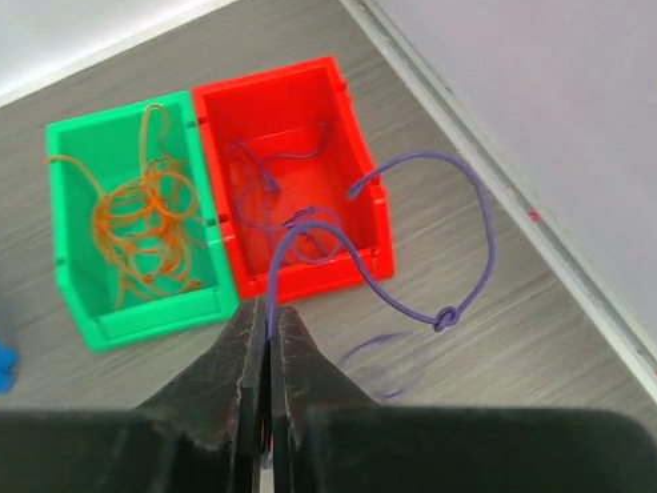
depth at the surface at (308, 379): 9.3 cm
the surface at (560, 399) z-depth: 44.0 cm
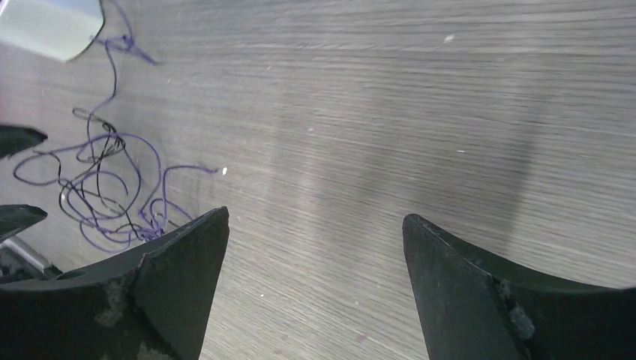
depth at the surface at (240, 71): 22.9 cm
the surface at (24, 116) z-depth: 42.0 cm
